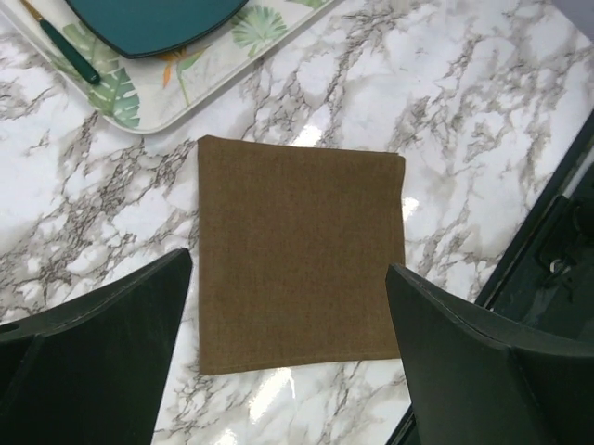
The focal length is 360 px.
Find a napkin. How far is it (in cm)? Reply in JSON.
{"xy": [300, 226], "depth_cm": 40.8}
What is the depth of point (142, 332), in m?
0.108
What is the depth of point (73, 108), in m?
0.377
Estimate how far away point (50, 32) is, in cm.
37.6
